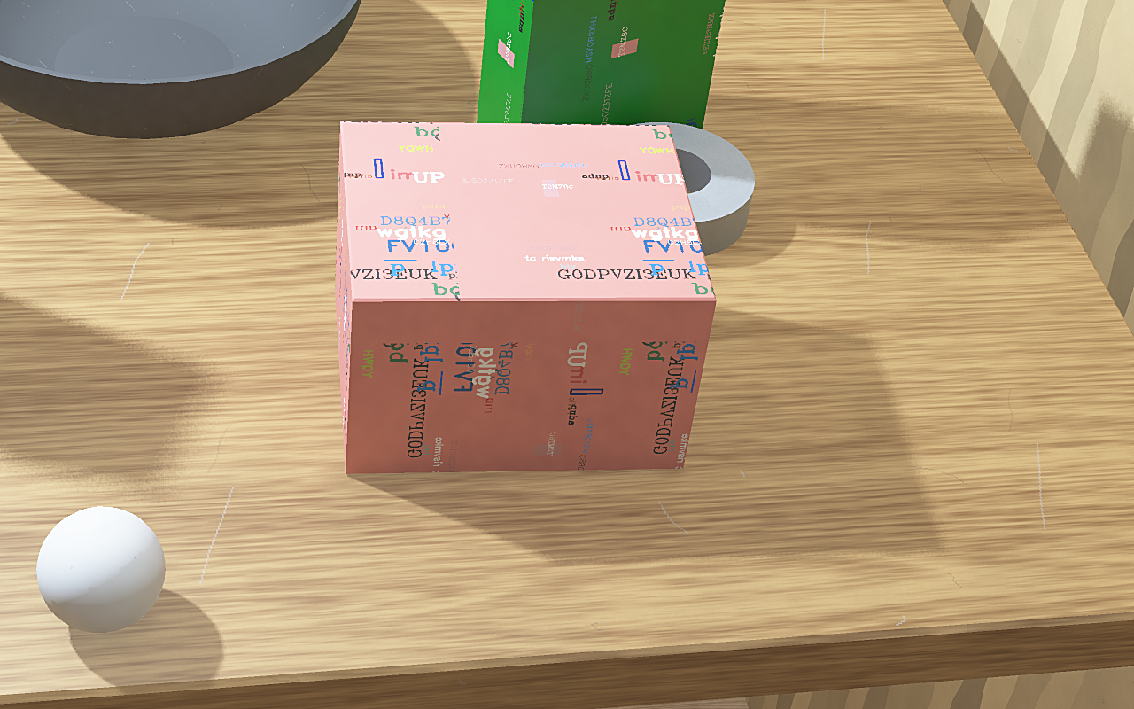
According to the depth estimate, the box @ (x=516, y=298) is 0.66m from the camera.
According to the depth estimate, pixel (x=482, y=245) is 0.68m from the camera.
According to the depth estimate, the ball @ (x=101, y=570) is 0.62m from the camera.
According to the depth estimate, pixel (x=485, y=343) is 0.67m from the camera.
